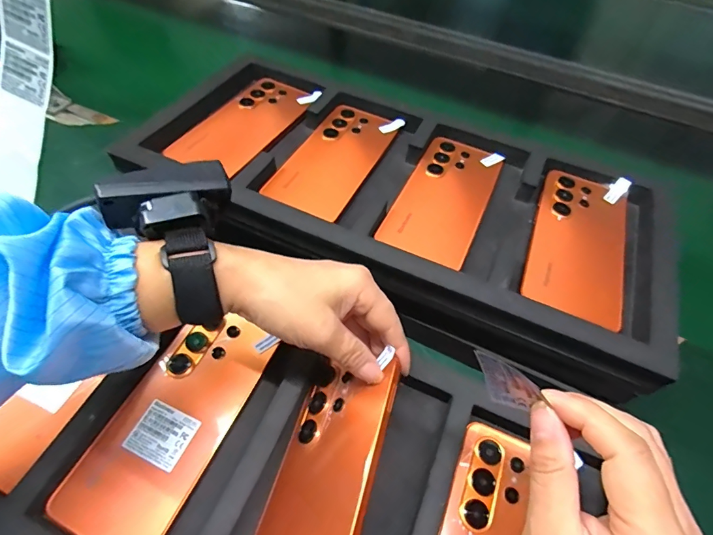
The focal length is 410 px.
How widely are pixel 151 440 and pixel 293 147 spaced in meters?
0.288

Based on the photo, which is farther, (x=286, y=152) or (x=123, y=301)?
(x=286, y=152)

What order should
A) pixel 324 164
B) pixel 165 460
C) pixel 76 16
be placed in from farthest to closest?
pixel 76 16 > pixel 324 164 > pixel 165 460

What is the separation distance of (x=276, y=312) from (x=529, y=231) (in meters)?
0.252

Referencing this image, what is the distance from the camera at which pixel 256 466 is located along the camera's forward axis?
26.7 centimetres

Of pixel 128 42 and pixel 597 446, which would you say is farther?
pixel 128 42

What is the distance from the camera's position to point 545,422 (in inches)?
7.32

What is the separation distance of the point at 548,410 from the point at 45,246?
237 mm

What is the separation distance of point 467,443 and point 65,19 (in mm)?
1033

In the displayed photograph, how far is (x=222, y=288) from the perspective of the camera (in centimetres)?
22.7

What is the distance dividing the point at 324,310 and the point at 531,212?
0.822 feet

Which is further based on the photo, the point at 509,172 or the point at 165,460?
the point at 509,172

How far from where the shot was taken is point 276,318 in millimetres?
234

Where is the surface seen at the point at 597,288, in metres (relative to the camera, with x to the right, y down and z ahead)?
(0.194, 0.017, 0.331)

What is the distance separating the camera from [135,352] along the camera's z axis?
0.709 feet

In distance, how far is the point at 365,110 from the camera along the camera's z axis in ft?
1.528

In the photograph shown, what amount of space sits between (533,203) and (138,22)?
0.994m

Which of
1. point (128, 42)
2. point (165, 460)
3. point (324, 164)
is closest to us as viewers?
point (165, 460)

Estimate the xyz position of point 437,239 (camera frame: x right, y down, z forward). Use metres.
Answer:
(0.070, -0.024, 0.353)

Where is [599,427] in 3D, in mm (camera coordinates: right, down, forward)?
(100, 66, 169)

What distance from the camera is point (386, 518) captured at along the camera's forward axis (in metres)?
0.271

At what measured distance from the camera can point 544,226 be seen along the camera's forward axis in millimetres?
369

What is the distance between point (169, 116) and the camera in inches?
16.07
